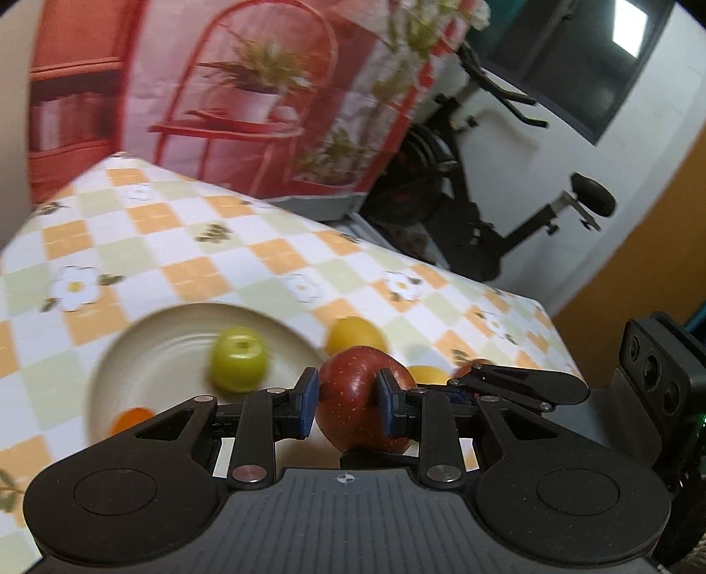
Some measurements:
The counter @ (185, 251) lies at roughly 0.318 metres from the camera.
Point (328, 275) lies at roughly 0.398 metres from the camera.
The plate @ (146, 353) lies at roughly 0.210 metres from the camera.
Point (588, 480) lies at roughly 0.046 metres from the camera.
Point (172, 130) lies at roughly 0.592 metres from the camera.
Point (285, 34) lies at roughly 0.571 metres from the camera.
